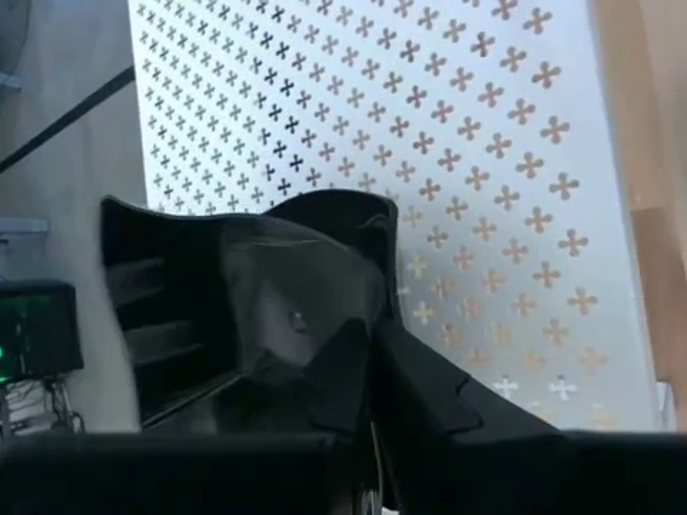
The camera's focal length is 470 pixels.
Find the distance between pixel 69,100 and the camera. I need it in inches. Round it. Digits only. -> 92
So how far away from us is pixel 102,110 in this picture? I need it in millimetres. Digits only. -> 2149
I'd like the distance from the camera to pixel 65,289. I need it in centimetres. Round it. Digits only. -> 235
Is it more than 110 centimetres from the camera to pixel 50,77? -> yes
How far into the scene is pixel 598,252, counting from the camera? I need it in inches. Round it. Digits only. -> 5
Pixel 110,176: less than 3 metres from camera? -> yes
